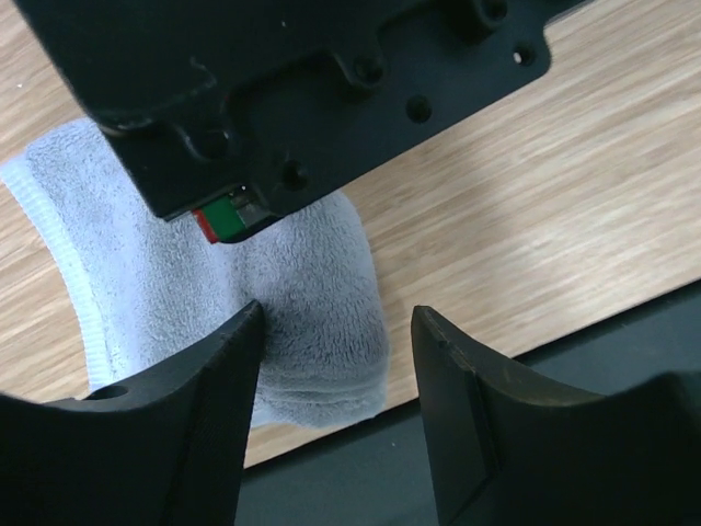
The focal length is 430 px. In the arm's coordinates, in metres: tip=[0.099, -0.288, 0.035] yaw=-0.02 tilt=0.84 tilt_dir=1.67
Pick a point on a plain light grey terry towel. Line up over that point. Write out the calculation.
Plain light grey terry towel: at (149, 285)
Spot straight below the gripper: (342, 316)
Offset right in the picture ≈ -0.078 m
Offset up in the picture ≈ 0.009 m
Picture right, in the arm's axes = (cos(yaw), sin(yaw)) = (cos(-0.02), sin(-0.02)) = (1.000, -0.020)
Picture up, in the arm's axes = (-sin(yaw), cos(yaw)) = (0.020, 1.000)
Move = offset right * picture right + offset up * picture up = -0.078 * (1.000, -0.020) + 0.009 * (0.020, 1.000) = (-0.078, 0.011) m
Target = tip + move = (0.099, -0.288) + (-0.078, 0.011) = (0.021, -0.277) m
Distance to move = sqrt((-0.078)^2 + 0.011^2) = 0.079 m
Lined up already (within 0.02 m)? 0.079 >= 0.02, so no
